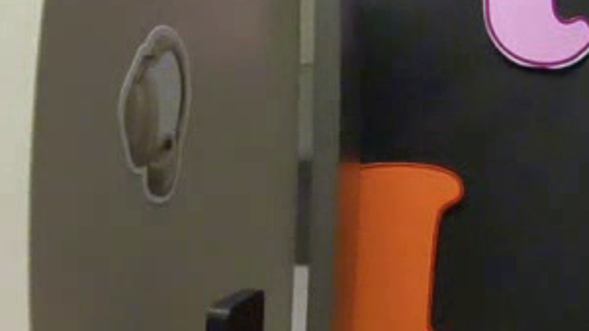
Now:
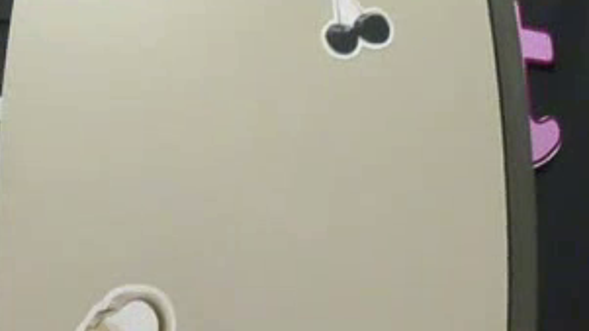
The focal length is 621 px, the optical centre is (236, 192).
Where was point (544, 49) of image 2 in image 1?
out of view
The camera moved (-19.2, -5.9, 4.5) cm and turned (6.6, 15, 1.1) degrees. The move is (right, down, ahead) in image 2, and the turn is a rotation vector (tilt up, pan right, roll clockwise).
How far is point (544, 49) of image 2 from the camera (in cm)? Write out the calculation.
Match in image 1: out of view, so can't triangulate
Depth by eye ≈ 79.5 cm
